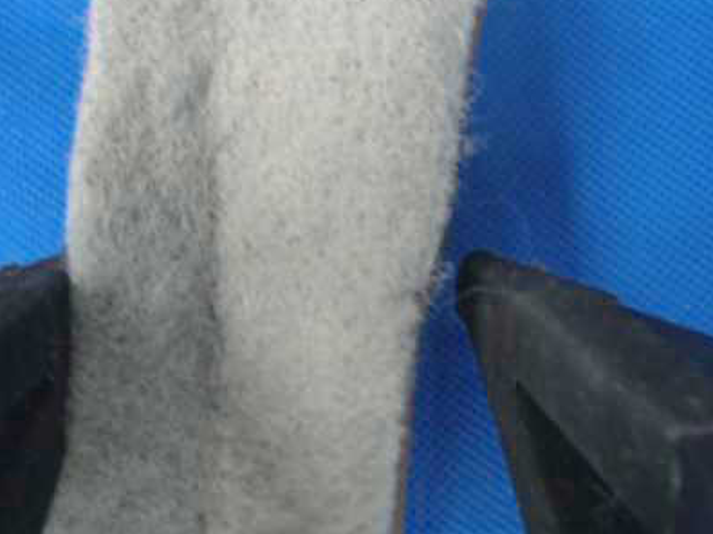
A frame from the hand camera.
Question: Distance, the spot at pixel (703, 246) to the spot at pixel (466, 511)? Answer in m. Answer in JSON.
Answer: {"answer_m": 0.054}

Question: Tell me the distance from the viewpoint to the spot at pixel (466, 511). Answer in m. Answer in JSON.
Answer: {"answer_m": 0.178}

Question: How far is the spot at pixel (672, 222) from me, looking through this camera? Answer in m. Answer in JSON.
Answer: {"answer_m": 0.180}

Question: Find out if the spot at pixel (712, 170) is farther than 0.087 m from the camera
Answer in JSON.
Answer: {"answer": true}

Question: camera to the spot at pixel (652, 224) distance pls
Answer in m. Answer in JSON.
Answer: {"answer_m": 0.180}

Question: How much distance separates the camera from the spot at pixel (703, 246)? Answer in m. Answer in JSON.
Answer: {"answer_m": 0.180}

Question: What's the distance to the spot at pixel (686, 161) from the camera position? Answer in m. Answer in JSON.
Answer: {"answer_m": 0.181}

